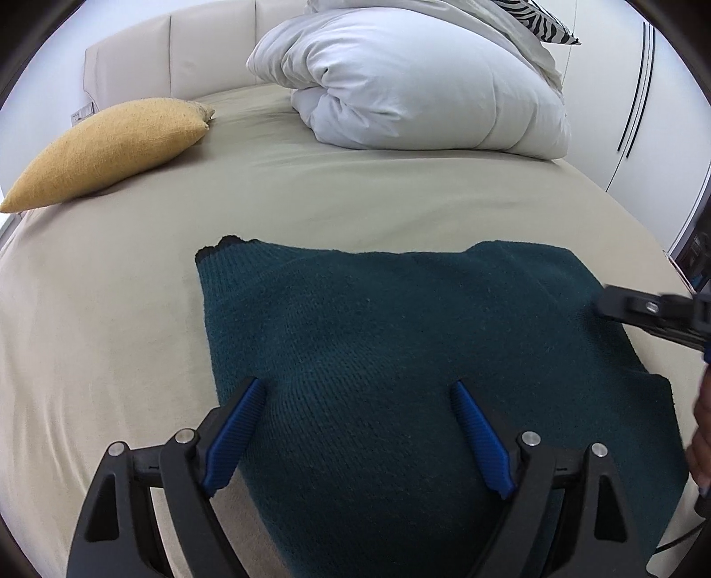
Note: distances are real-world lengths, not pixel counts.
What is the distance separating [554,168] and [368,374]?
0.65m

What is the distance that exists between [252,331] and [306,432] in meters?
0.05

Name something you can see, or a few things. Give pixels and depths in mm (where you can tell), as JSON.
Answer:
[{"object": "beige bed", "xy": [111, 311]}, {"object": "white folded duvet", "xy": [422, 89], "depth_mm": 226}, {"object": "zebra pillow", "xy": [538, 22]}, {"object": "yellow cushion", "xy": [106, 147]}, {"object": "dark teal knitted garment", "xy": [400, 337], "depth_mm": 112}]

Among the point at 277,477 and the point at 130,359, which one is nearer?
the point at 277,477

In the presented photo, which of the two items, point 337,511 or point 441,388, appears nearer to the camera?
point 337,511

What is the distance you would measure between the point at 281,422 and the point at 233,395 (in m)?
0.02

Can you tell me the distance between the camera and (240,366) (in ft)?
0.35

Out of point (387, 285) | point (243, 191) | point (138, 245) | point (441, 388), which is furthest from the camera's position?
point (243, 191)

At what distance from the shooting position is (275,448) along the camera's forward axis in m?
0.08

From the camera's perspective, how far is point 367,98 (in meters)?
0.24

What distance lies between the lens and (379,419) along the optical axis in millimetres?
87

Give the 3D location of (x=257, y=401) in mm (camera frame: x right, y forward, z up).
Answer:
(-37, 92, -35)

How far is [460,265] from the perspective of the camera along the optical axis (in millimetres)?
146

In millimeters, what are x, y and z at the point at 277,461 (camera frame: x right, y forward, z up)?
(-27, 80, -54)

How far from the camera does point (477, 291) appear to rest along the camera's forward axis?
5.35 inches

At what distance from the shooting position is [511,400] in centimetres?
10.0

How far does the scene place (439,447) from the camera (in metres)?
0.08

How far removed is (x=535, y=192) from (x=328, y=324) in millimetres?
360
